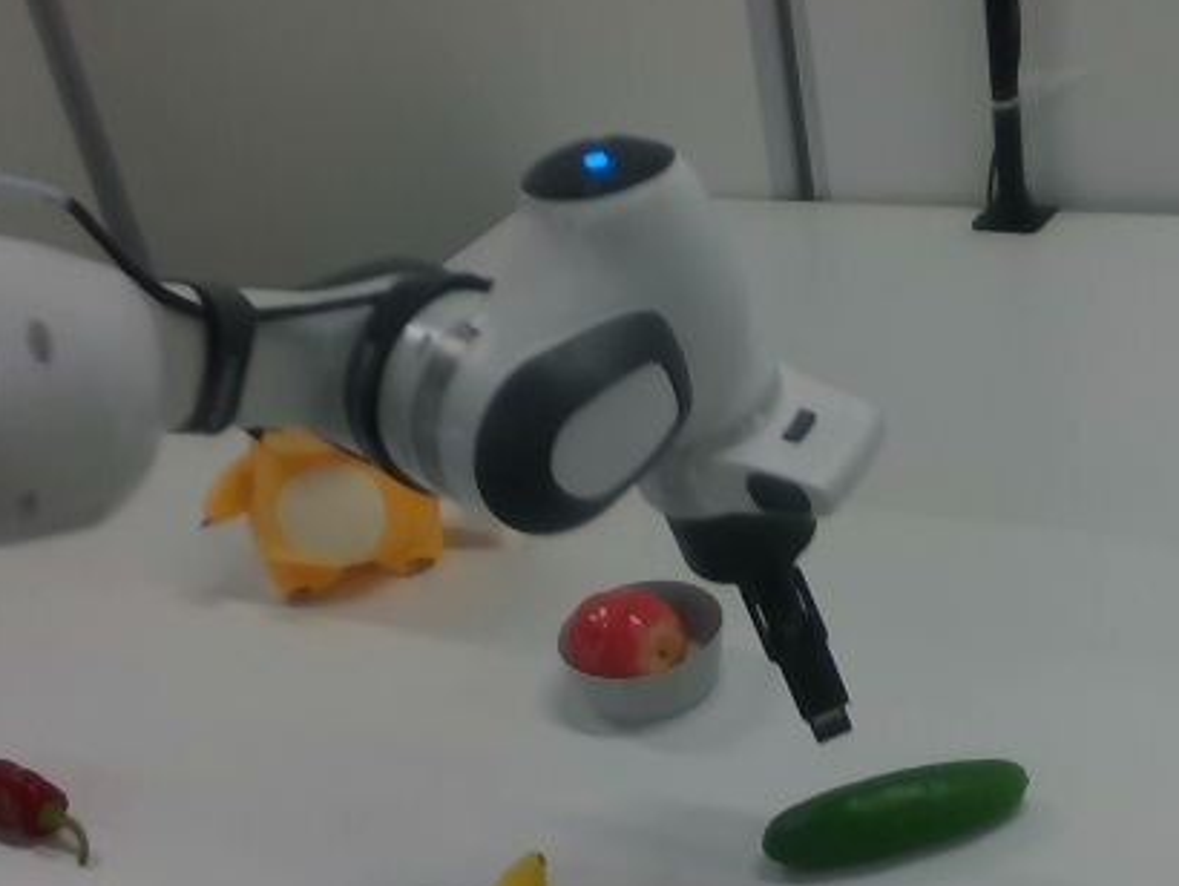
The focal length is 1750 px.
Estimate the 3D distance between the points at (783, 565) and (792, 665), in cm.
5.1
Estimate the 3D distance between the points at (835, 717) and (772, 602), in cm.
7.9
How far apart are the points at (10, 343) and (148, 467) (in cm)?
7.5
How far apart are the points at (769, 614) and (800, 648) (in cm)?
2.9
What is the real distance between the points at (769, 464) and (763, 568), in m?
0.084
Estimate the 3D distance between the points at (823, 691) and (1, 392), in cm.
45.9
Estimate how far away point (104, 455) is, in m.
0.592
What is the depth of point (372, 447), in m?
0.794
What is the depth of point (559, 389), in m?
0.730
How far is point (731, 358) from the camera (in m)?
0.809
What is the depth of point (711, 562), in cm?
88.5
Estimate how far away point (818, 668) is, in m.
0.890
